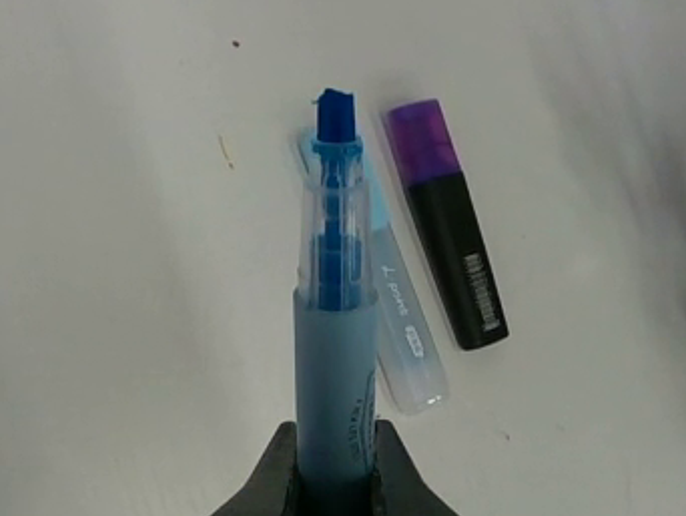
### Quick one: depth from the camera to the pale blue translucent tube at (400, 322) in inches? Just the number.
12.1

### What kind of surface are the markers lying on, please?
A plain, whitish flat surface.

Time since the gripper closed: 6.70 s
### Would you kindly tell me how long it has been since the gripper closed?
6.70 s

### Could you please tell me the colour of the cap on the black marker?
The cap on the black marker is purple.

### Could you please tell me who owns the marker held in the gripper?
Sorry, the photo can't show that.

